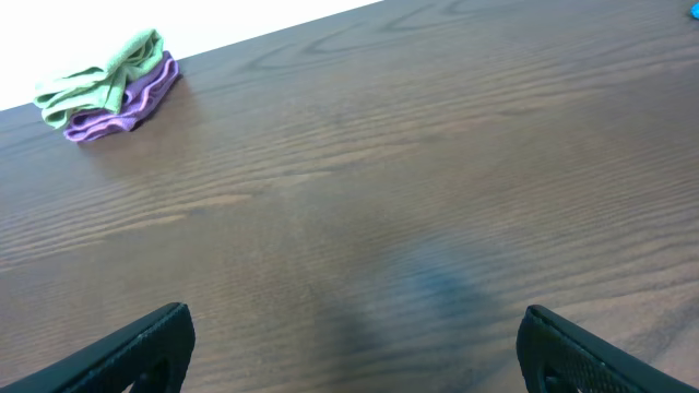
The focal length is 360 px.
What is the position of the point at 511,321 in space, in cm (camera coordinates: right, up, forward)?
(9.3, -7.3, 20.6)

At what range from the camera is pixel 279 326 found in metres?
0.230

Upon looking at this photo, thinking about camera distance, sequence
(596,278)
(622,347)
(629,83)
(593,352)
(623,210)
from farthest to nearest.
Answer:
(629,83), (623,210), (596,278), (622,347), (593,352)

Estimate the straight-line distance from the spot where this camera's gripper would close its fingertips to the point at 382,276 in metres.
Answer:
0.148

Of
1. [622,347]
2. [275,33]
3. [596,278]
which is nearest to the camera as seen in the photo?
[622,347]

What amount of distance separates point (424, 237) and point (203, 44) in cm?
49.7

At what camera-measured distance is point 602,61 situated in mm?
353

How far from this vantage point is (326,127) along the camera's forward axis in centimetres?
36.3

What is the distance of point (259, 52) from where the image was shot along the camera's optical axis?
0.510 meters

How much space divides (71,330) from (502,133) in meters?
0.375

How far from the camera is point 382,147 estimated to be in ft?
1.072

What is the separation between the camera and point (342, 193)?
0.975 ft

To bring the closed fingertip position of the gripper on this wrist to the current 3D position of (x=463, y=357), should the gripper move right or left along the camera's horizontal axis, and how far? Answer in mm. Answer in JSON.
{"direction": "right", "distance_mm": 63}

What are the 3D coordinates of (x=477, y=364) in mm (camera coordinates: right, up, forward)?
(69, -92, 195)

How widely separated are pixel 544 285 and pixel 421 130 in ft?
0.567

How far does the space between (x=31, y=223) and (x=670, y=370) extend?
1.683 ft

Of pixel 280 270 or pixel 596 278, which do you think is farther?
pixel 280 270

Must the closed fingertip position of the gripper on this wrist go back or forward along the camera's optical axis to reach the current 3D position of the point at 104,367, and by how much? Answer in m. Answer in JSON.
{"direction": "back", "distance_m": 0.032}

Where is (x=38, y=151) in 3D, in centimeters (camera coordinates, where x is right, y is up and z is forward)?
(-39.5, 5.8, 44.2)

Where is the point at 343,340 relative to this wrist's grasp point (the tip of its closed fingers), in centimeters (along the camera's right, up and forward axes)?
(-0.4, -5.4, 12.2)

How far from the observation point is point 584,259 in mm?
222

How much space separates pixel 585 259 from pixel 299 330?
7.36 inches

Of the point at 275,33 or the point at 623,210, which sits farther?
the point at 275,33

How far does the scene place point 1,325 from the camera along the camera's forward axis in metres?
0.272

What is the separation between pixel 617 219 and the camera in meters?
0.236

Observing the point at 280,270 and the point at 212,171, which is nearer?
the point at 280,270

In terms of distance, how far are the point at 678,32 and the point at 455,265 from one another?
0.365 meters
